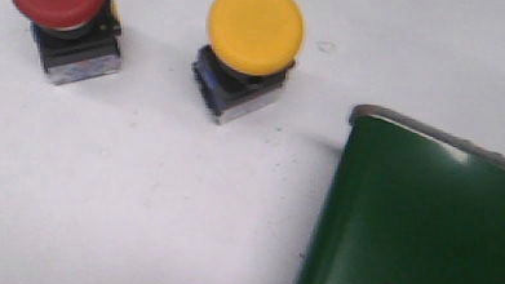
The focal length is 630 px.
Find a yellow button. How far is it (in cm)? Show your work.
Position in the image: (255, 20)
Edges: (208, 28), (302, 28)
Size in the image = 302 - 208 = 94 px
True size ~ 3.7 cm
Depth = focal length * true size / size in the image = 630 * 3.7 / 94 = 24.8 cm
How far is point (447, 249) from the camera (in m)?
0.24
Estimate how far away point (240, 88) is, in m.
0.28
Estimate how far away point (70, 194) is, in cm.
30.5
